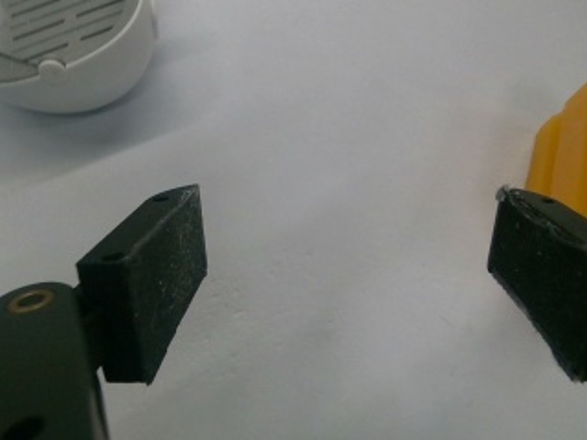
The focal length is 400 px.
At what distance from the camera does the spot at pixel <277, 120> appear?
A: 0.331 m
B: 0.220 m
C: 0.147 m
B
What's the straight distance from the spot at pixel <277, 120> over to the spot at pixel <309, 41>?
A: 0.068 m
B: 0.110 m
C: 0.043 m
A
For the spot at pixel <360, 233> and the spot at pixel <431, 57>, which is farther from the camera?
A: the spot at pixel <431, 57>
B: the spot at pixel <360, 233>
A
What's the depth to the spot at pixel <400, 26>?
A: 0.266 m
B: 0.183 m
A
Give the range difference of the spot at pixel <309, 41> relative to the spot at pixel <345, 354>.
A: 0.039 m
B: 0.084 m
B
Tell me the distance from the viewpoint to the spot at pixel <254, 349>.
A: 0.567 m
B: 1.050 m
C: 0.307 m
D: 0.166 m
D
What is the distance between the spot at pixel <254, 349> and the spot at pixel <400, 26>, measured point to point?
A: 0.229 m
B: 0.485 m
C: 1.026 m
A
